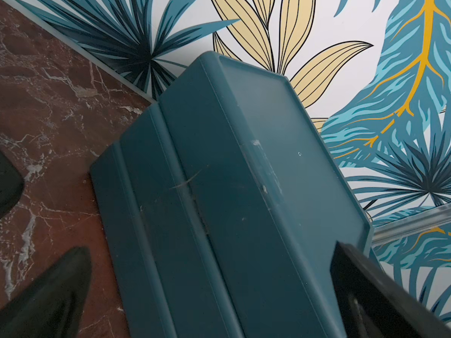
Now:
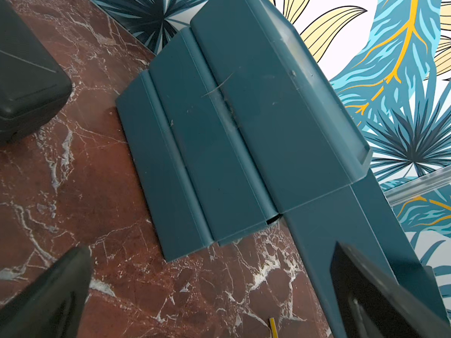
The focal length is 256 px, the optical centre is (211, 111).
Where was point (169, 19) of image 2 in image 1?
[157, 59]
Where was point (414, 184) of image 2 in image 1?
[431, 214]
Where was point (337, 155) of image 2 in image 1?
[313, 304]
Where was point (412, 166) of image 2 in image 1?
[428, 196]
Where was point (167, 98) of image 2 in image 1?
[136, 179]
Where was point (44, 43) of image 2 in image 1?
[11, 112]
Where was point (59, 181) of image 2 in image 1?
[14, 284]
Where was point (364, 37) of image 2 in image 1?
[370, 71]
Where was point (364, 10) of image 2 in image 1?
[370, 45]
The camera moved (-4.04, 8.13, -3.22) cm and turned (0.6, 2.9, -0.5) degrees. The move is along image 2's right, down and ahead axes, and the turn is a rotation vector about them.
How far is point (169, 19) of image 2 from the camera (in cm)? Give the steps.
Match in image 1: (157, 59)
Lens distortion: small, but non-square pixels can throw off triangulation
Depth by eye ~ 49.2 cm
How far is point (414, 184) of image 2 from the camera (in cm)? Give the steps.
Match in image 1: (431, 214)
Lens distortion: small, but non-square pixels can throw off triangulation
Depth by eye ~ 82.0 cm
